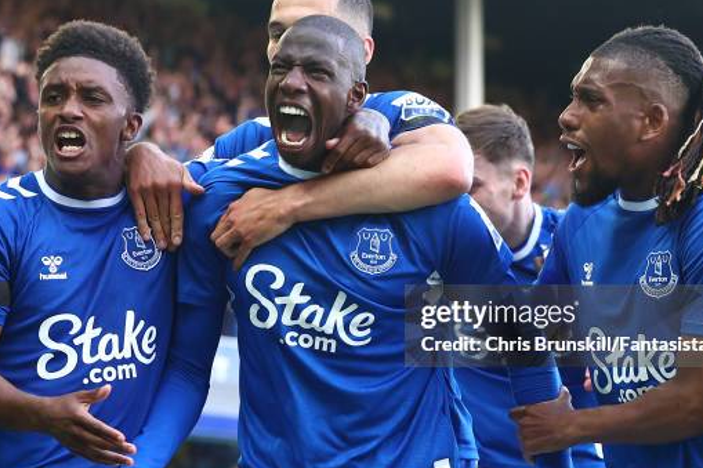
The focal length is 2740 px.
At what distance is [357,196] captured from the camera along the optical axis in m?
8.03

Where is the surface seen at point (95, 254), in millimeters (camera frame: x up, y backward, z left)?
(-64, -8478, 791)

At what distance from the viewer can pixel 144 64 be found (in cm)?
910

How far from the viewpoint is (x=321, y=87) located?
794 cm

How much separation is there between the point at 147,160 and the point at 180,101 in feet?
87.9

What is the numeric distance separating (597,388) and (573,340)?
0.44 metres

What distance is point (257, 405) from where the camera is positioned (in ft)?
27.1

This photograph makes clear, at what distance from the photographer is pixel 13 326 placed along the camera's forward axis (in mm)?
8234

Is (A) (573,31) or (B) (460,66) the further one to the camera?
(A) (573,31)

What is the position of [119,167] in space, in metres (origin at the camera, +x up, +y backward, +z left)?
(0.21, -8.76, 0.74)

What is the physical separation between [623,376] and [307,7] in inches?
83.4

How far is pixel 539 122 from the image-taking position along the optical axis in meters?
55.5

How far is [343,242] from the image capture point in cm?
813

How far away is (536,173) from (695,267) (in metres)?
32.4

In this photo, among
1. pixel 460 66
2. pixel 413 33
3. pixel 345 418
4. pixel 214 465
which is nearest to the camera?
pixel 345 418

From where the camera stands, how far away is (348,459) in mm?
7864

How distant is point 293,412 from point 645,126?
1.36 metres

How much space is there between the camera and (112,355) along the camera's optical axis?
8.37 m

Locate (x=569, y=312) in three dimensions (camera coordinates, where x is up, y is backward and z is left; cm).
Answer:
(-26, -894, -71)

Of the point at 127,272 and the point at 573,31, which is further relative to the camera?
the point at 573,31

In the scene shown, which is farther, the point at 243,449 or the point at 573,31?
the point at 573,31

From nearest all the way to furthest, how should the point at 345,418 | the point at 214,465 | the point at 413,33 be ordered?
the point at 345,418, the point at 214,465, the point at 413,33

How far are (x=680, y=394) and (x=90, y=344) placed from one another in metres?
1.83
